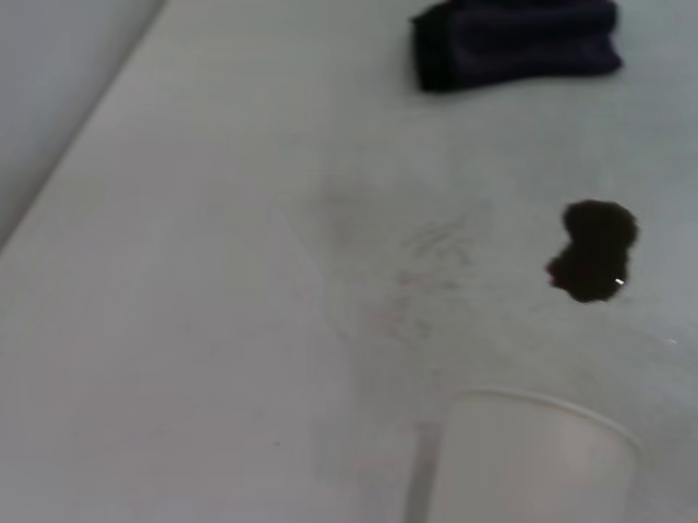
[request] What's the distance from my viewpoint to the spot at <269, 403>?
(1) 0.18 metres
(2) 0.10 metres
(3) 0.34 metres
[reply] 3
[request] From the camera, how far is the purple rag at <512, 41>?
(1) 0.64 metres
(2) 0.19 metres
(3) 0.29 metres
(4) 0.43 metres
[reply] 4
[request] The spot at <324, 293> — depth?
(1) 0.17 metres
(2) 0.37 metres
[reply] 2
[request] Of the two, the spot at <592, 288> and the spot at <555, 149>, which one is farther back?
(1) the spot at <592, 288>
(2) the spot at <555, 149>
[reply] 2
[request] I'd like the distance from the camera to the spot at <254, 116>.
(1) 1.92 metres
(2) 0.94 metres
(3) 0.46 metres
[reply] 3
[request] How far is the spot at <594, 111> from where the picture was taken?
(1) 0.25 metres
(2) 0.15 metres
(3) 0.66 metres
(4) 0.41 metres
[reply] 4
[request] Find the depth of the spot at <334, 503>.
(1) 0.52 metres
(2) 0.30 metres
[reply] 2
